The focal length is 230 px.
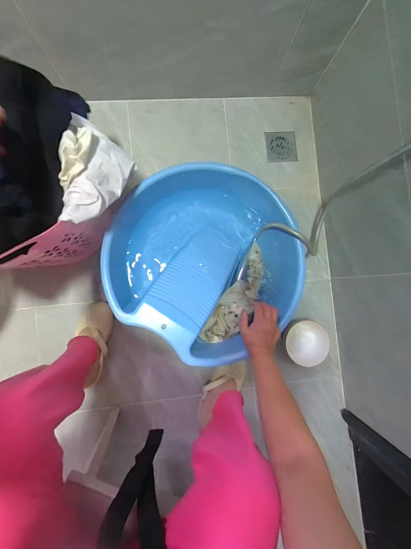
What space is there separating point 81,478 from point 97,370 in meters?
0.244

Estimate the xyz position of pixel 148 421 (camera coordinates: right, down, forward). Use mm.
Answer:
(-168, 433, 694)

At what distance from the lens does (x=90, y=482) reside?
1.424 ft

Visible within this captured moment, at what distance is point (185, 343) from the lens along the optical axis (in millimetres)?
540

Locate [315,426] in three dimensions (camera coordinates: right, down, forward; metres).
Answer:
(0.355, 0.491, 0.759)

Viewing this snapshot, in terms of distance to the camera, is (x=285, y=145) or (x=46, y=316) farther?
(x=285, y=145)

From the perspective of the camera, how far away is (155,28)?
58.4cm

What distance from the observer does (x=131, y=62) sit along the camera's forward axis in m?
0.648

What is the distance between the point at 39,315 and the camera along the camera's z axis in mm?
683

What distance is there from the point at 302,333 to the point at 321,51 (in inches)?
30.24

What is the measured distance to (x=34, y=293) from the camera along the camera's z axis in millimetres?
703

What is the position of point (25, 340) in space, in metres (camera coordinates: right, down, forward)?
(-0.517, 0.188, 0.676)

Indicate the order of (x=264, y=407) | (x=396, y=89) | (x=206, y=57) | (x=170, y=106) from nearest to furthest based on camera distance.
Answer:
(x=264, y=407) → (x=396, y=89) → (x=206, y=57) → (x=170, y=106)

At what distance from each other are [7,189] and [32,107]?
0.149 m

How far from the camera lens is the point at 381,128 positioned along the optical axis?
0.538m

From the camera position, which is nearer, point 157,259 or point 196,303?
point 196,303

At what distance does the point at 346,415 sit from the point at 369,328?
1.067ft

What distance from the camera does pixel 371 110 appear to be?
0.569 meters

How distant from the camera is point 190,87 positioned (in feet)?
2.370

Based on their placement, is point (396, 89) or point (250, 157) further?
point (250, 157)

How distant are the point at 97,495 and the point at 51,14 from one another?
0.988m

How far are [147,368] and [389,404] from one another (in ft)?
2.107

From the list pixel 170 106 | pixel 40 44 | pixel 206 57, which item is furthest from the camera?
pixel 170 106
